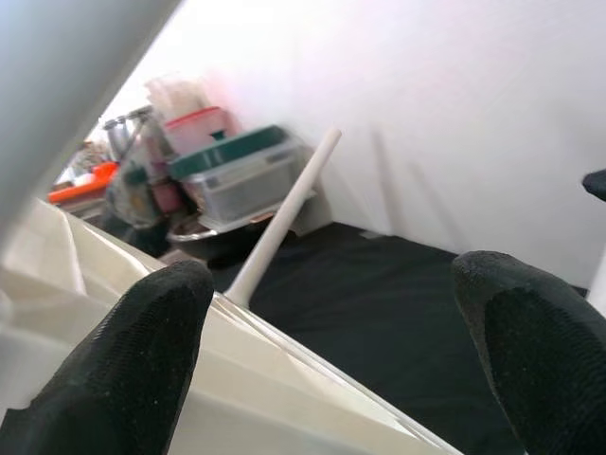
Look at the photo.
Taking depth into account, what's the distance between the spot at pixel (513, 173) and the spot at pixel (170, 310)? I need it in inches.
22.4
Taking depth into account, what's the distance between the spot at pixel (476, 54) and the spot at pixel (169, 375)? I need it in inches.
22.9
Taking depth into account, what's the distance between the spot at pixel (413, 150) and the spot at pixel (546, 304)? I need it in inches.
26.1
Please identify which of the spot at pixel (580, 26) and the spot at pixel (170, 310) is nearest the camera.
spot at pixel (170, 310)
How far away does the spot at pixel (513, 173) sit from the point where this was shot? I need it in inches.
21.3
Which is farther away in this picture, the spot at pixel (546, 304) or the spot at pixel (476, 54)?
spot at pixel (476, 54)
